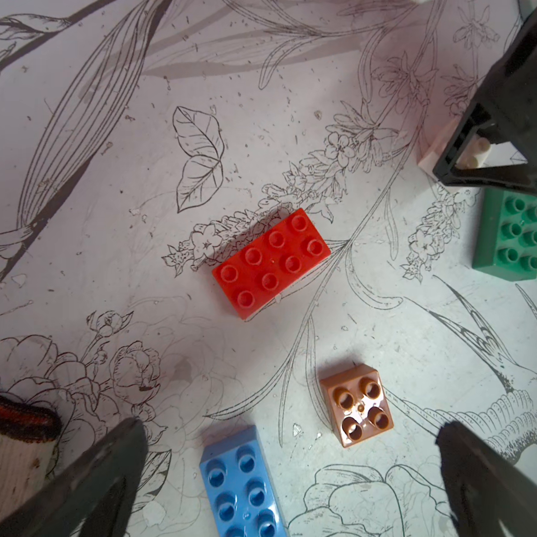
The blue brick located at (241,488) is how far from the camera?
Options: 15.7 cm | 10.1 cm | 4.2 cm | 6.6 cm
15.7 cm
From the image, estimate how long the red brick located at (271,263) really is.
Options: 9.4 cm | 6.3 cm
6.3 cm
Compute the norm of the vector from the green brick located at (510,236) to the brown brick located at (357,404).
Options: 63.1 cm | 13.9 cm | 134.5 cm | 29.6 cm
13.9 cm
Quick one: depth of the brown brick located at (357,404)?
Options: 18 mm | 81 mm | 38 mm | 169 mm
169 mm
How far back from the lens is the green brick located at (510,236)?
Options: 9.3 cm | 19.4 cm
19.4 cm
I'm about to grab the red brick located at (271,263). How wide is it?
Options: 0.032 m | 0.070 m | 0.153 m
0.032 m
